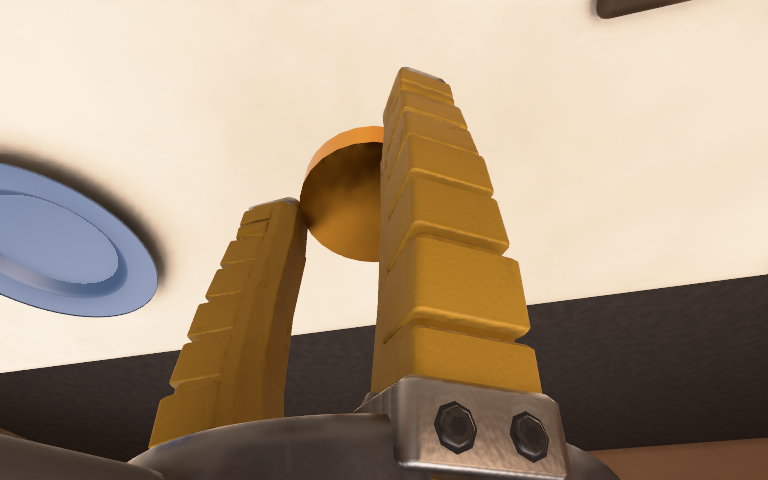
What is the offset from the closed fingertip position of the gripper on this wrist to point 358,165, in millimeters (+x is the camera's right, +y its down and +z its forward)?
(-5, -11, -16)

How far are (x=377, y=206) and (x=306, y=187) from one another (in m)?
0.027

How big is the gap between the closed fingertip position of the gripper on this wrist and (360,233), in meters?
0.014

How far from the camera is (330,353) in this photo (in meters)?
1.886

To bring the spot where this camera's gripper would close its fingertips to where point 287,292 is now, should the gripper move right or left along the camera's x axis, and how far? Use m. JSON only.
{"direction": "left", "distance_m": 0.027}

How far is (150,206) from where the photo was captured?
0.326 meters

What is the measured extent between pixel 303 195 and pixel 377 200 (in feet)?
0.089

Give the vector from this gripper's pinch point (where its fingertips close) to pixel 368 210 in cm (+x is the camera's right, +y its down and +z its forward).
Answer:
(-0.2, 0.3, -0.3)

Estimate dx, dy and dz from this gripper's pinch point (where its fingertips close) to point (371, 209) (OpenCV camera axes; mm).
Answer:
(-1, 3, -4)

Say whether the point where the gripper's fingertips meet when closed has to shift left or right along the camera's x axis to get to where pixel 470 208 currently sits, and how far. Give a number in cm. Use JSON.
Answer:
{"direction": "right", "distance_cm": 1.8}

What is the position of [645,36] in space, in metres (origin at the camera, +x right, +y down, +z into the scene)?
(0.171, -0.133, 0.237)

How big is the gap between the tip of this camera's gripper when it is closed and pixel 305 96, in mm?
160

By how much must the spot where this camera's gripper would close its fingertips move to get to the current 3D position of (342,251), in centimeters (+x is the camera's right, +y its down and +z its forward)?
(-1.4, 1.9, 1.1)

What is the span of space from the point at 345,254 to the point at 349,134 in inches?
1.99

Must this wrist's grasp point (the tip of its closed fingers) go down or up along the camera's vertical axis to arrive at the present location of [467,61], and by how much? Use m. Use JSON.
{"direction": "up", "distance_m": 0.107}

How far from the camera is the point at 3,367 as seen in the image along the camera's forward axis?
0.515m

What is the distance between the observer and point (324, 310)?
0.431 meters

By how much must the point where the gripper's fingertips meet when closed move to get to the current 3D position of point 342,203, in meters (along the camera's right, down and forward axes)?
(-0.012, 0.001, -0.006)

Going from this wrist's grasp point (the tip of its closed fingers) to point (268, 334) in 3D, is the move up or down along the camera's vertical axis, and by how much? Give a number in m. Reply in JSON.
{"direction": "down", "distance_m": 0.039}

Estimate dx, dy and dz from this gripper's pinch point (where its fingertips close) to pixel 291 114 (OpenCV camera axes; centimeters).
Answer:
(-6.6, -8.0, 13.0)
